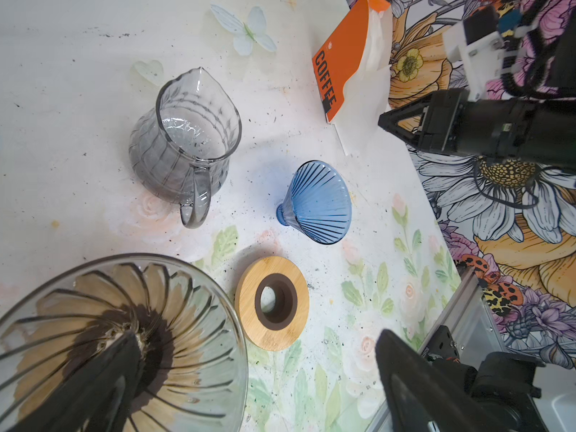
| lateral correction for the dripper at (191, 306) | left |
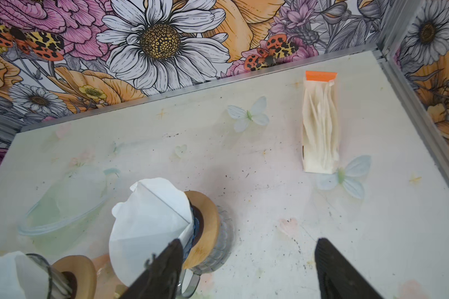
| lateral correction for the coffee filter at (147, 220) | left |
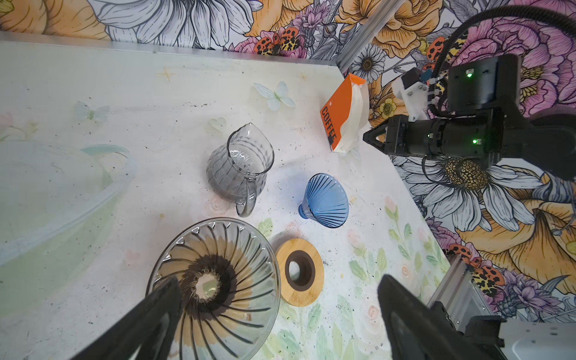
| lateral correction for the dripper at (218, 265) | left |
